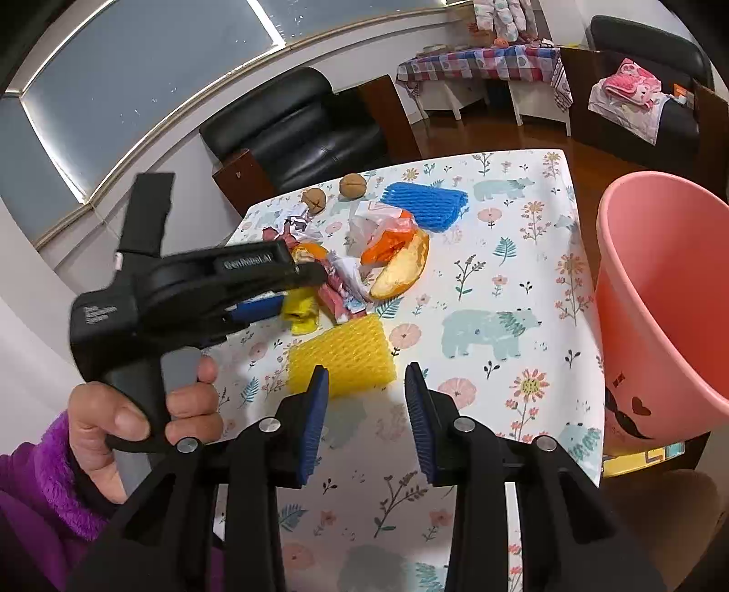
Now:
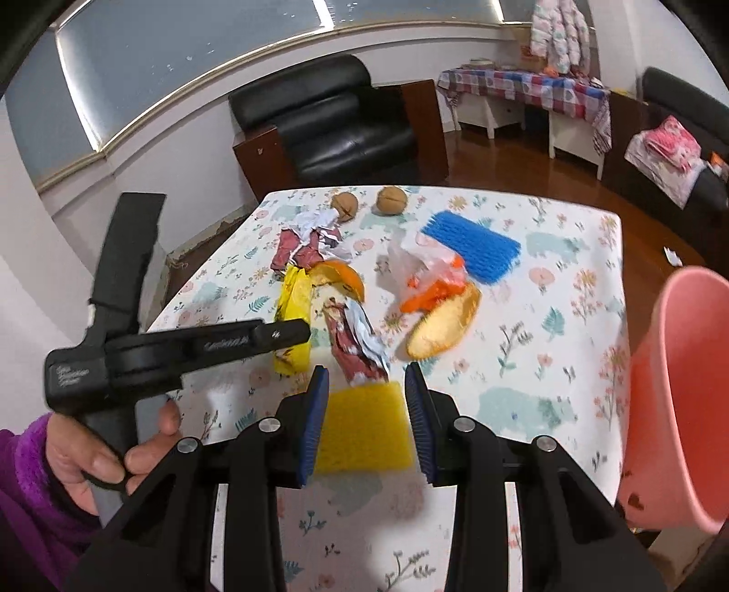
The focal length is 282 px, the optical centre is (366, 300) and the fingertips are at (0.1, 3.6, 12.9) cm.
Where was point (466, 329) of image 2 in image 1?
[422, 268]
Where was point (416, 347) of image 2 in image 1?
[380, 290]
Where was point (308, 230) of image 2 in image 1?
[282, 222]
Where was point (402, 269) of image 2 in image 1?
[362, 234]
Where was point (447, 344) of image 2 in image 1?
[406, 283]
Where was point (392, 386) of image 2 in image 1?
[368, 320]
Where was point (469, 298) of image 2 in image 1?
[420, 243]
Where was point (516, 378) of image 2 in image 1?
[474, 300]
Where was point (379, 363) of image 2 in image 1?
[351, 309]
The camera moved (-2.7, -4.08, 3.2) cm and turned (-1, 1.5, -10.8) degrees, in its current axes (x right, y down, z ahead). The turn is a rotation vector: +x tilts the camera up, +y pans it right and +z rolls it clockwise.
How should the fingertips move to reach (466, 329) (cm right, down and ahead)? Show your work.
Same point in image 1: (422, 268)
Lens distortion: small
Without the rotation = (422, 268) rotated by (1, -1.5, 10.8) degrees = (420, 274)
Shift in y = 274 − 329 = -55 px
Pixels from centre = 274 − 300 = -26 px
Depth = (focal length × move down − pixels from centre × move ahead) ÷ shift = (282 × (-4.08) − (-26) × 3.2) ÷ (-55) = (-1150.56 − (-83.2)) ÷ (-55) = -1067.36 ÷ (-55) = 19.4 cm
Right of the camera ≈ 7.3 cm
Down from the camera ≈ 2.1 cm
Offset = (right, down, depth) − fingertips = (7.3, 2.1, 19.4) − (0.1, 3.6, 12.9) = (7.2, -1.5, 6.5) cm
Between the fingers? no
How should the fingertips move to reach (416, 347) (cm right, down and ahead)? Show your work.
Same point in image 1: (380, 290)
Lens distortion: small
Without the rotation = (380, 290) rotated by (1, -1.5, 10.8) degrees = (375, 287)
Shift in y = 287 − 347 = -60 px
Pixels from centre = 287 − 300 = -13 px
Depth = (focal length × move down − pixels from centre × move ahead) ÷ shift = (282 × (-4.08) − (-13) × 3.2) ÷ (-60) = (-1150.56 − (-41.6)) ÷ (-60) = -1108.96 ÷ (-60) = 18.5 cm
Right of the camera ≈ 3.4 cm
Down from the camera ≈ 3.2 cm
Offset = (right, down, depth) − fingertips = (3.4, 3.2, 18.5) − (0.1, 3.6, 12.9) = (3.3, -0.4, 5.6) cm
Between the fingers? no
